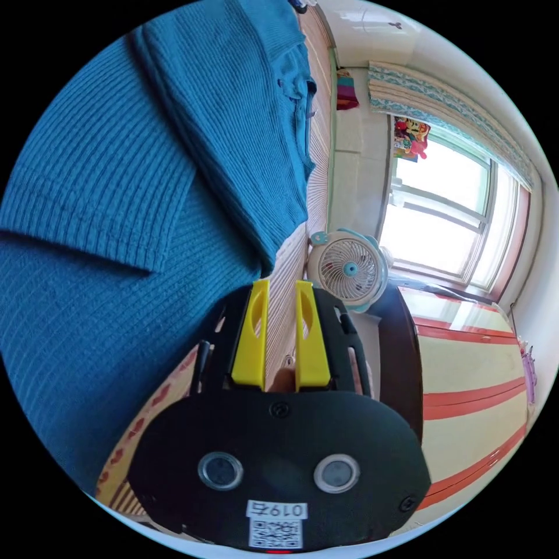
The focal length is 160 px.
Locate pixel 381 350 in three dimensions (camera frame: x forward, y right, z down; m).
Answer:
(1.915, 1.361, 0.916)

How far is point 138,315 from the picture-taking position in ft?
0.358

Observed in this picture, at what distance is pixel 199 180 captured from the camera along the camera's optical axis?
0.143 meters

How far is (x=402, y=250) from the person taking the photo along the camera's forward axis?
243.8 centimetres

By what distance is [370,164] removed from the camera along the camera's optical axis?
1643 mm

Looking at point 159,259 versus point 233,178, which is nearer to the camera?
point 159,259

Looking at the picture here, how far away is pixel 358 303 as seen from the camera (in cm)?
82.5

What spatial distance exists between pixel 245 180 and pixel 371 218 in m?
2.415

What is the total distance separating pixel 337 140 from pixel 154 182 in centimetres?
245.7

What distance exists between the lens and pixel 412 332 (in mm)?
1200

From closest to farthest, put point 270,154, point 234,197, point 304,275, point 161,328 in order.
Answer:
1. point 161,328
2. point 234,197
3. point 270,154
4. point 304,275

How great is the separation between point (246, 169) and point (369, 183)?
91.78 inches

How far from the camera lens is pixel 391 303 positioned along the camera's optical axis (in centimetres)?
198.2

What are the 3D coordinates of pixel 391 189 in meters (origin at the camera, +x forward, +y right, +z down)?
(1.807, 1.560, -1.347)

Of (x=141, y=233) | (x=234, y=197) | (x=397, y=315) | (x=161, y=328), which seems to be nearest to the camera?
(x=141, y=233)

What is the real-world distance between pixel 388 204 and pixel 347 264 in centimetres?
186.4

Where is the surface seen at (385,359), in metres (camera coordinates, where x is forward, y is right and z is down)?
(1.658, 1.270, 0.924)

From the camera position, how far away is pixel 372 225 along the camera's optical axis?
6.887 ft

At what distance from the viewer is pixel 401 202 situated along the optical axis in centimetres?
187.7

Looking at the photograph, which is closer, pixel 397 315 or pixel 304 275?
pixel 304 275

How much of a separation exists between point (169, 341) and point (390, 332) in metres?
2.272

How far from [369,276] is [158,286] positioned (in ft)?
3.020
